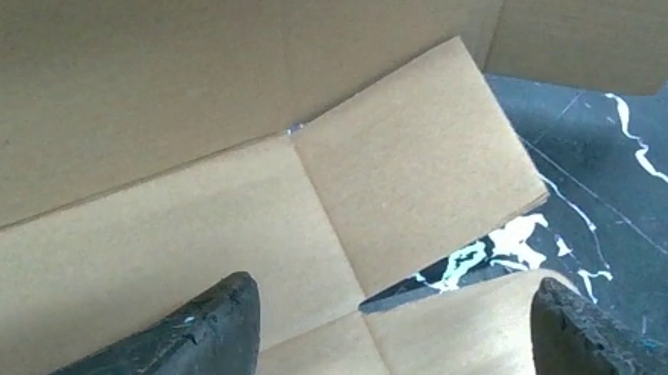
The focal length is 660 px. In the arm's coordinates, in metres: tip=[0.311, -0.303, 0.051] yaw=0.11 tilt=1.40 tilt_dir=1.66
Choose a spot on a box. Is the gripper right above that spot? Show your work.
Box: at (58, 70)
Where the gripper would land: (374, 342)
Error right in the picture ≈ -0.075 m
Error up in the picture ≈ 0.037 m
Picture right, in the arm's axes = (cos(yaw), sin(yaw)) = (cos(0.11), sin(0.11)) = (0.994, 0.110)
Picture up, in the arm's axes = (-sin(yaw), cos(yaw)) = (-0.110, 0.994)
Move = error right · picture right + error up · picture up = -0.075 · (0.994, 0.110) + 0.037 · (-0.110, 0.994) = (-0.079, 0.029) m
Goal = tip + move = (0.311, -0.303) + (-0.079, 0.029) = (0.232, -0.274) m
Length of the move = √((-0.079)² + 0.029²) = 0.084 m
Lined up (within 0.02 m)? 0.084 ≥ 0.02, so no
